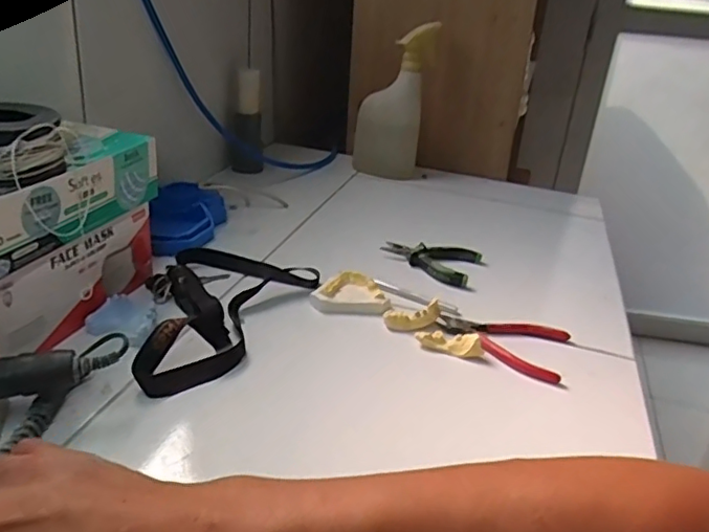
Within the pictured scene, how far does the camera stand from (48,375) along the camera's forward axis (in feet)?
1.364

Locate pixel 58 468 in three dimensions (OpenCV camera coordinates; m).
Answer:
(-0.141, 0.096, 0.290)

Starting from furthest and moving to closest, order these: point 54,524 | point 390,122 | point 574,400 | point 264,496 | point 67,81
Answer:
point 390,122 > point 67,81 > point 574,400 > point 264,496 > point 54,524

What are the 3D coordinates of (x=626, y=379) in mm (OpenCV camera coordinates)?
(241, 100, 540)

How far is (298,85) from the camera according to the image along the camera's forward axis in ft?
3.400

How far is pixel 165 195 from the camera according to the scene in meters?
0.748

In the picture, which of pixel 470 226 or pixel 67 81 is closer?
pixel 67 81

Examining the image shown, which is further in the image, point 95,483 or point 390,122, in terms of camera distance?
point 390,122

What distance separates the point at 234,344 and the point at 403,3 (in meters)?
0.642

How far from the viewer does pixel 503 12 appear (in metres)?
0.881

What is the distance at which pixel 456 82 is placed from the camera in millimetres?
976

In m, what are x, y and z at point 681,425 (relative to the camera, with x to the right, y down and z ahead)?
(0.923, 0.451, 1.725)

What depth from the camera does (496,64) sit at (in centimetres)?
93.0

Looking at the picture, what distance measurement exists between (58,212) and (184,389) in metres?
0.168

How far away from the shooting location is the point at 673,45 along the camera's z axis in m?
1.722

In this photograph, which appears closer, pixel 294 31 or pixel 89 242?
pixel 89 242

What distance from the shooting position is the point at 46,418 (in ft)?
1.406

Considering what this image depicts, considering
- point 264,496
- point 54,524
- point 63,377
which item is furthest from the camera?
point 63,377

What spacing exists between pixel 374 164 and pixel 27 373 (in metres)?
0.669

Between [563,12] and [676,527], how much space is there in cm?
142.7

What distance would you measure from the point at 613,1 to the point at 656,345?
110.5 cm

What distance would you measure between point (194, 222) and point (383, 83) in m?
0.449

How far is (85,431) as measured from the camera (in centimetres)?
43.1
